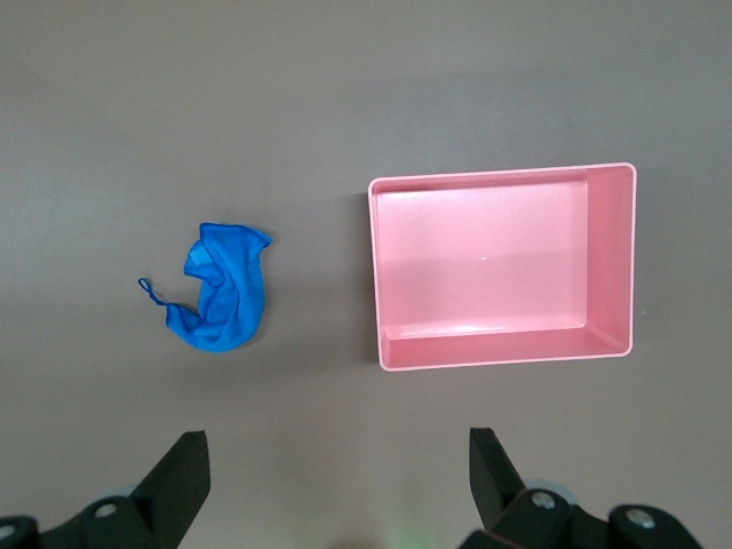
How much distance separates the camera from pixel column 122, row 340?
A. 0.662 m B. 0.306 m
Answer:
A
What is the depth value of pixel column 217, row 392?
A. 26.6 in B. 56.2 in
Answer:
A
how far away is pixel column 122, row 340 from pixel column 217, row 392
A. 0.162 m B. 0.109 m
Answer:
A
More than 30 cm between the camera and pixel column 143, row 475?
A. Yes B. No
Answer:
A
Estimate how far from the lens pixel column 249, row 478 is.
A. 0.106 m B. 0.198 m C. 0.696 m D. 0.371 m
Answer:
C
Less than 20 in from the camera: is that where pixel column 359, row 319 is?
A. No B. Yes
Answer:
A
